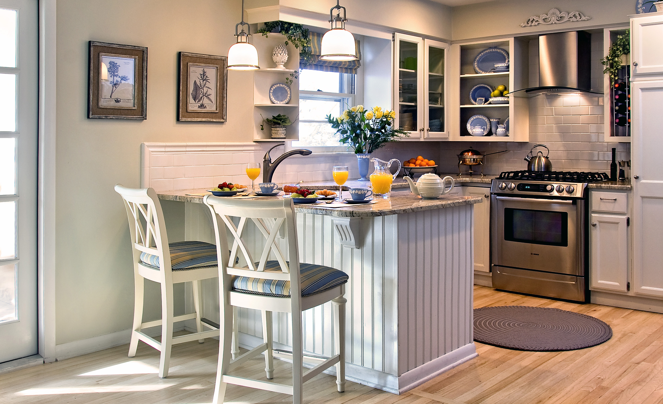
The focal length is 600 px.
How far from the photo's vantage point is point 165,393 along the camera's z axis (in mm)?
2902

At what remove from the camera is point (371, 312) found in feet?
9.80

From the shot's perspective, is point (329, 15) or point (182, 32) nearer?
point (182, 32)

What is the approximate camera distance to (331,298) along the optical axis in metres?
2.68

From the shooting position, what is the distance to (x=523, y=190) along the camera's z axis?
193 inches

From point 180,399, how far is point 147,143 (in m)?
1.62

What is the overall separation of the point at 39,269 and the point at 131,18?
1566mm

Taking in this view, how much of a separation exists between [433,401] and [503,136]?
3.33 metres

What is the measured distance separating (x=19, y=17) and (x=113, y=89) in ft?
1.97

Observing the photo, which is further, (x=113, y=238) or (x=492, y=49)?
(x=492, y=49)

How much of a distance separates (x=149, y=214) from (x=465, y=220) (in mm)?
1716

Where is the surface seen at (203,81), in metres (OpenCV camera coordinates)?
(-0.86, -0.81, 3.99)

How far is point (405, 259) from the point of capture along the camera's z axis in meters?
2.93

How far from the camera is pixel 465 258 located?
3406mm

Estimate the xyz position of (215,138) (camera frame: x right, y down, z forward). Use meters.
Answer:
(-0.80, -0.44, 4.12)

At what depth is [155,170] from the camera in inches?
148

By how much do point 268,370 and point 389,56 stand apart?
3112mm

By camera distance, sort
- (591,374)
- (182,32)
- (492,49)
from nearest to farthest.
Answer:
1. (591,374)
2. (182,32)
3. (492,49)

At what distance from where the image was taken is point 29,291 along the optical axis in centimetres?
335

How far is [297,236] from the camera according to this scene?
2.53 metres

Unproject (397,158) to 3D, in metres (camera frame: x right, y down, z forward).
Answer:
(0.65, -0.43, 5.86)

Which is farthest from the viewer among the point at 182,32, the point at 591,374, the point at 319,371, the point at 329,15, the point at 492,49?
the point at 492,49
